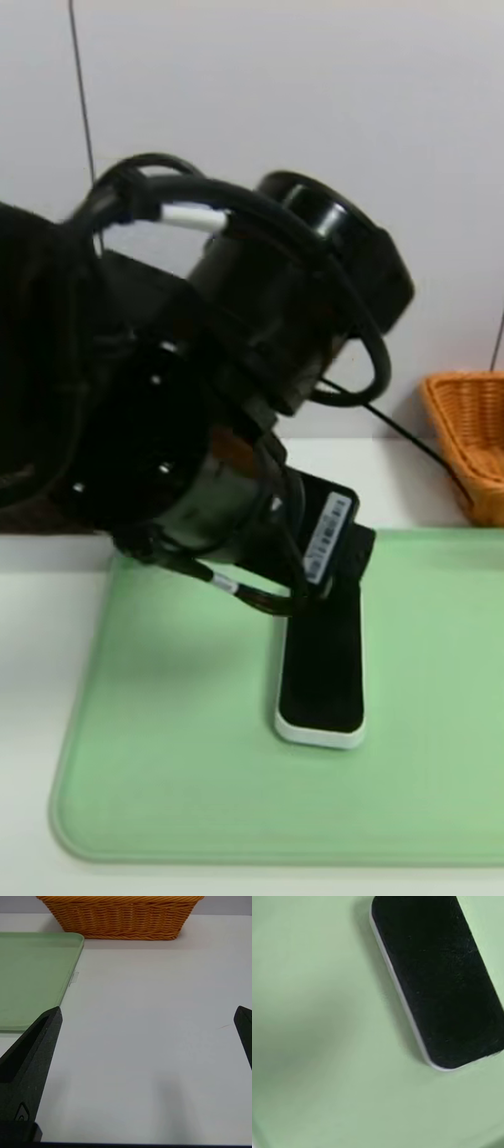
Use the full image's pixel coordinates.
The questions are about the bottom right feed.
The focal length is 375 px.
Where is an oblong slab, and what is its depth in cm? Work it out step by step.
Location: (442, 970)
Edge pixels: (397, 989), (480, 954)
Size in the image = √((480 − 397)² + (989 − 954)²) = 90 px
Physical size ≈ 5.7 cm
Distance from the camera = focal length × physical size / size in the image = 375 × 5.7 / 90 = 23.8 cm
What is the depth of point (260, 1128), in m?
0.277
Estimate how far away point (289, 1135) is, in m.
0.275
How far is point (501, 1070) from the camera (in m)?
0.265
